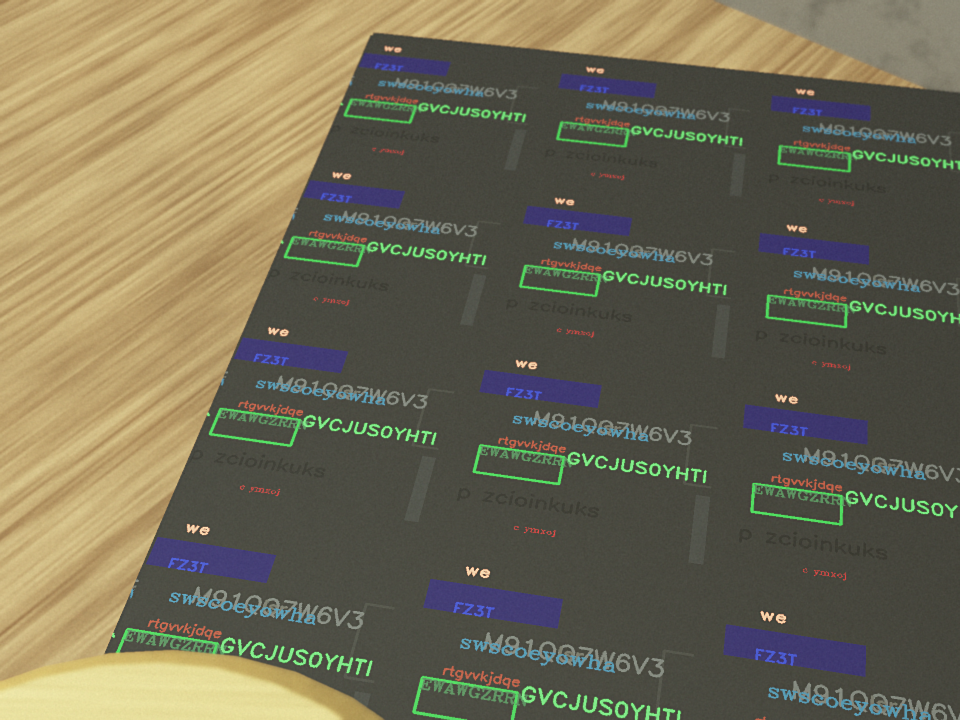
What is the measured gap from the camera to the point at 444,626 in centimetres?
26.0

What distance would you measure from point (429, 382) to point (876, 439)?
9.1cm

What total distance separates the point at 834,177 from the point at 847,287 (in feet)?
0.13

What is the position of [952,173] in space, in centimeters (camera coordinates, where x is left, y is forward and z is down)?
(-11.3, 34.8, -4.5)

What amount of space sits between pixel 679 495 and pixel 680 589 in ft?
0.07

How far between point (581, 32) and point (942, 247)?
5.14 inches

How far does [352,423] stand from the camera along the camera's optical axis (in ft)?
0.96

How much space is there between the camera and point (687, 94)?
1.217 feet

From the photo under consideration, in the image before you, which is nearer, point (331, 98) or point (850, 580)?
point (850, 580)

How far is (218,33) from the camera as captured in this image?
16.27 inches

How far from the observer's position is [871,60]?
0.70m

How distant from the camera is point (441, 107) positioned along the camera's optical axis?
368mm

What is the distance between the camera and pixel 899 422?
11.55 inches

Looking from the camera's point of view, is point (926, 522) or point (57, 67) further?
point (57, 67)

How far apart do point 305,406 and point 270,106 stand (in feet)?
0.40

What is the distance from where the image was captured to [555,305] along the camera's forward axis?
31.8cm

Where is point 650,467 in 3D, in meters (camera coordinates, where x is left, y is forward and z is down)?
(-0.033, 0.286, 0.021)

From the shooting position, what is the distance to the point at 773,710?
0.25 meters

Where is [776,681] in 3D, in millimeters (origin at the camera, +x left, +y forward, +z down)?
(-51, 252, 56)

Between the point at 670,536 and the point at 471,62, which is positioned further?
the point at 471,62

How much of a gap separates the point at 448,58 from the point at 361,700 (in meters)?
0.19
